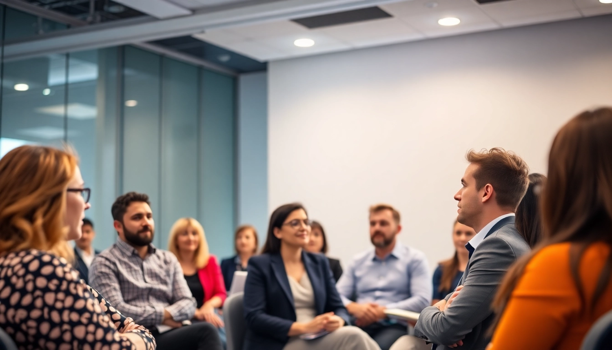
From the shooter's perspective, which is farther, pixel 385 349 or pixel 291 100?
pixel 291 100

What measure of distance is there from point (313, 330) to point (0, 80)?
4280 millimetres

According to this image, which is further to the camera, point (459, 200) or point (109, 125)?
point (109, 125)

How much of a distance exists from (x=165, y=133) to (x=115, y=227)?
410 cm

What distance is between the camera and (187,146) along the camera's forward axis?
8.21 meters

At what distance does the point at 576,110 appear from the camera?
5938 millimetres

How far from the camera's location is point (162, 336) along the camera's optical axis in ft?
12.7

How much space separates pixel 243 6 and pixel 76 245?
2887mm

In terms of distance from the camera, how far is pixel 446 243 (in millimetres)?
6461

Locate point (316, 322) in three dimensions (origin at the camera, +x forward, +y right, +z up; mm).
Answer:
(3740, 63, -906)

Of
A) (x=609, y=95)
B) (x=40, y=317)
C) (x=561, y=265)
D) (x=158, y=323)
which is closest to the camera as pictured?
(x=561, y=265)

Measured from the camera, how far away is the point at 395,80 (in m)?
6.84

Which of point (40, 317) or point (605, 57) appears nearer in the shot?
point (40, 317)

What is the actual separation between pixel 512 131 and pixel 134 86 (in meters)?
4.44

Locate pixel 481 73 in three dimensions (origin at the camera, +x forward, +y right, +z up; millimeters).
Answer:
(6383, 1837, 1068)

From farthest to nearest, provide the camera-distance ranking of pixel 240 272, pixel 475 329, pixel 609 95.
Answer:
pixel 609 95, pixel 240 272, pixel 475 329

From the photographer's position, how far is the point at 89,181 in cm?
681

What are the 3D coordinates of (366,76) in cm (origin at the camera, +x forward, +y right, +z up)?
(699, 70, 113)

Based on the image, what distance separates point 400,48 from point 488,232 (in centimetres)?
482

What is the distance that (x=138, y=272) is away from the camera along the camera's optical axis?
3.89 metres

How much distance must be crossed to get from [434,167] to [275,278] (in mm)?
3195

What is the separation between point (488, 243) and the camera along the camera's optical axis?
2133mm

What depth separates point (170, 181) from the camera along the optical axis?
7934 millimetres
